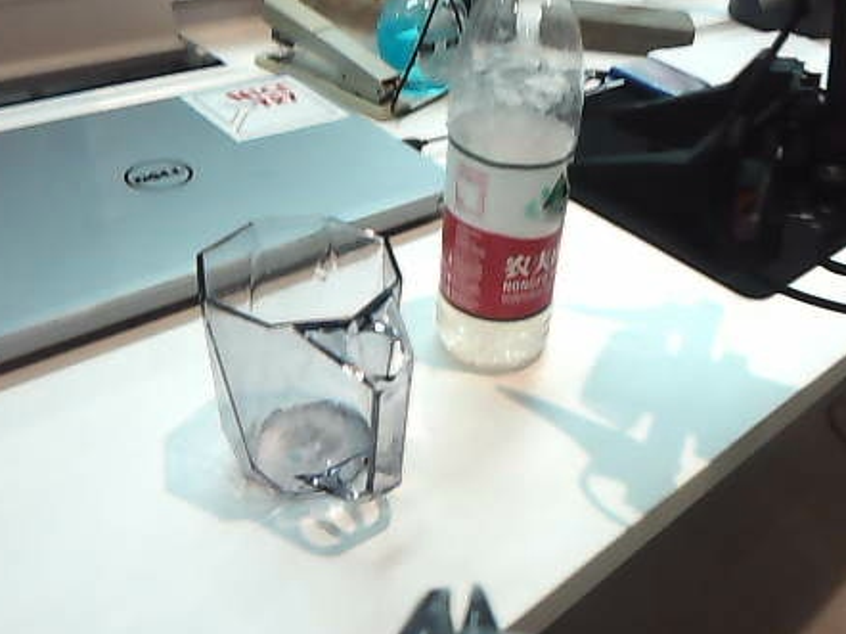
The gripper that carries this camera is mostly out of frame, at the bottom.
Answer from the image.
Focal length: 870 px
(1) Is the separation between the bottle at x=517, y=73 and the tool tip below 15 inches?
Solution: Yes.
